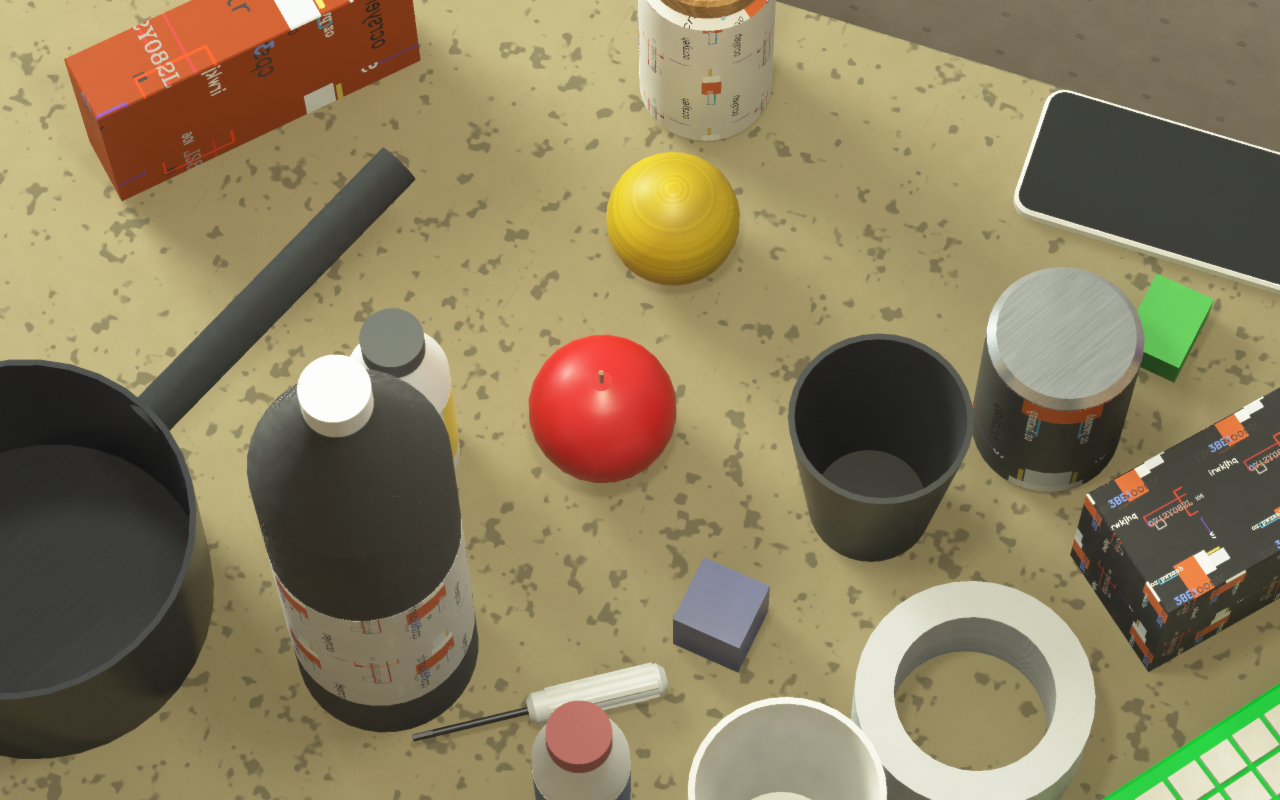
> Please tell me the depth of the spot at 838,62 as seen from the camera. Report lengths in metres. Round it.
1.9 metres
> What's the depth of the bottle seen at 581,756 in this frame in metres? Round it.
1.7 metres
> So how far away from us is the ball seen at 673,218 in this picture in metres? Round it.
1.8 metres
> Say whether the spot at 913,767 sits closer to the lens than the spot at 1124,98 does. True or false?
True
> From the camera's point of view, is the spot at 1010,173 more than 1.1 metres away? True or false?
True
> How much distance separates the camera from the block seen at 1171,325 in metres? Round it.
1.9 metres
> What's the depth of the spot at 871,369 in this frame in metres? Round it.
1.8 metres
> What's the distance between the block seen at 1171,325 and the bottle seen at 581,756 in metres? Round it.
0.4 metres
